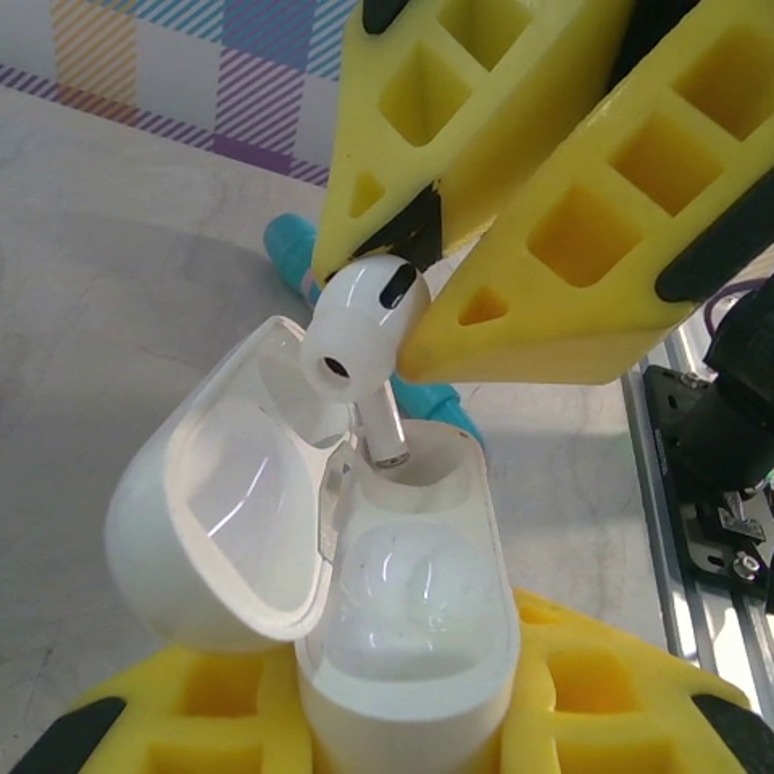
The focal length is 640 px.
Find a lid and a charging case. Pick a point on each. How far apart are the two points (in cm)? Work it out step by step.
Lid: at (221, 552), depth ≈ 5.4 cm
Charging case: at (257, 536), depth ≈ 6.1 cm
Difference in the image plane ≈ 0.2 cm
Depth difference = 6.1 - 5.4 = 0.7 cm
Total distance = √(difference in the image plane² + depth difference²) = √(0.2² + 0.7²) = 0.7 cm
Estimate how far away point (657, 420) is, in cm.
46.2
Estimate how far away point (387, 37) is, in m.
0.084
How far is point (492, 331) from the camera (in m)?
0.080
